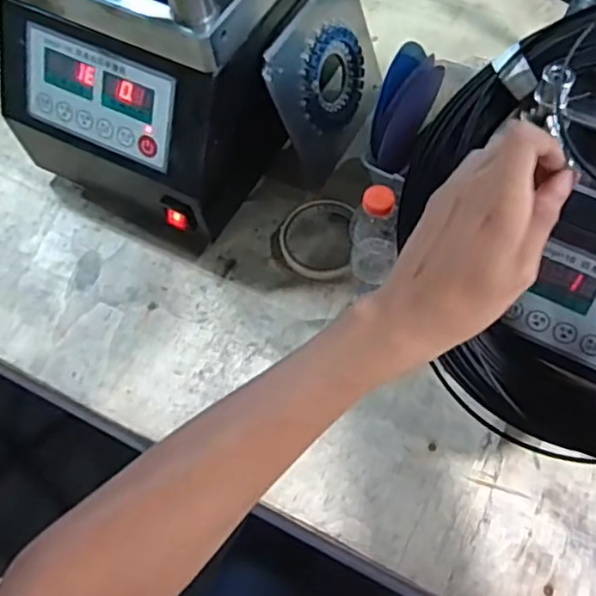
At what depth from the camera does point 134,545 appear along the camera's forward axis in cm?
36.7

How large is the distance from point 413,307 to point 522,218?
0.078 meters

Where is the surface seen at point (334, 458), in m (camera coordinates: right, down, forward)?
(0.037, 0.139, 0.582)

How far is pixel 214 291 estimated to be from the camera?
0.666 metres

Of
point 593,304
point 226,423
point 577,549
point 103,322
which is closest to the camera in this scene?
point 226,423

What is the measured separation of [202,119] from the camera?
555mm

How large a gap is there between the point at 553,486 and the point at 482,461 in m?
0.064

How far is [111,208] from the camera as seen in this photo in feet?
2.362

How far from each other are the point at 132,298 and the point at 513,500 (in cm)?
40.5

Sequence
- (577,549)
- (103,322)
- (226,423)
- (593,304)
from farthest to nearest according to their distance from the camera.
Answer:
(103,322) → (577,549) → (593,304) → (226,423)

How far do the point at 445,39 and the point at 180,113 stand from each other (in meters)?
0.406

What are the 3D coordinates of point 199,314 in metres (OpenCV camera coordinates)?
(-0.091, 0.014, 0.657)

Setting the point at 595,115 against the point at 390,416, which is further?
the point at 390,416

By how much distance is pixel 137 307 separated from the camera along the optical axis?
66.8 centimetres

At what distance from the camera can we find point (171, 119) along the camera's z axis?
56.9cm

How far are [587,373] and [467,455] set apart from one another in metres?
0.139

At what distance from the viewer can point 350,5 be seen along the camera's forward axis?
65.9 cm

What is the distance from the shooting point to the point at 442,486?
1.829ft

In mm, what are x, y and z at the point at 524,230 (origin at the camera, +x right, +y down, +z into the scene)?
(126, -37, 345)

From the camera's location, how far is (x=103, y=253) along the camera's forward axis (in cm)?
70.1

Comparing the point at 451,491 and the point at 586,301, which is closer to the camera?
the point at 586,301

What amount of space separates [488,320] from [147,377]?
0.364 m

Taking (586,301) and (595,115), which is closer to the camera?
(595,115)
